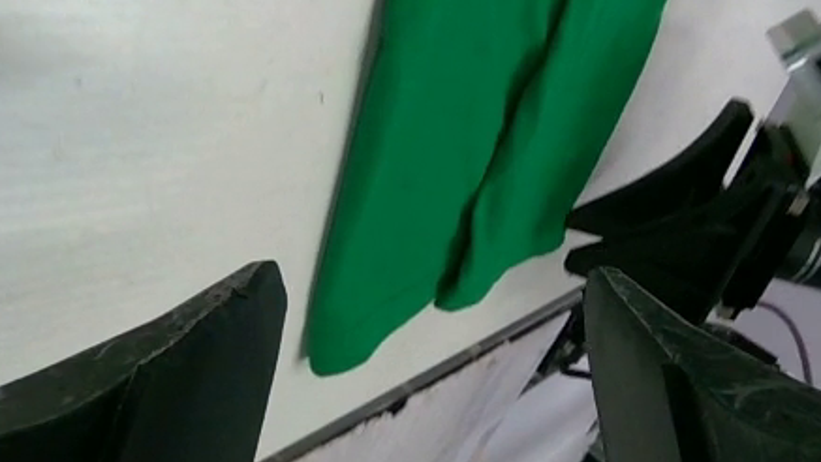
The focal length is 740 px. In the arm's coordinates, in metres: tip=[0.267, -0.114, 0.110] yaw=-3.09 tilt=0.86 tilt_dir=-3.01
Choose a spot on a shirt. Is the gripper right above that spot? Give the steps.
Shirt: pixel (528, 23)
Spot straight below the gripper: (168, 92)
Offset right in the image ~ 0.147 m
Offset up in the image ~ -0.050 m, after correcting for the viewing angle (in raw pixels, the point is above the landing spot)
Image right, in the arm's axes = (cos(yaw), sin(yaw)) = (cos(-3.09), sin(-3.09)) = (-0.999, -0.052)
Image up, in the arm's axes = (-sin(yaw), cos(yaw)) = (0.052, -0.999)
Move = offset right * image right + offset up * image up = 0.147 * (-0.999, -0.052) + (-0.050) * (0.052, -0.999) = (-0.149, 0.042) m
New position = tip + move = (0.267, -0.114) + (-0.149, 0.042) = (0.118, -0.072) m
Length of the move = sqrt((-0.149)**2 + 0.042**2) = 0.155 m
Lined up (within 0.02 m)? 0.155 >= 0.02, so no
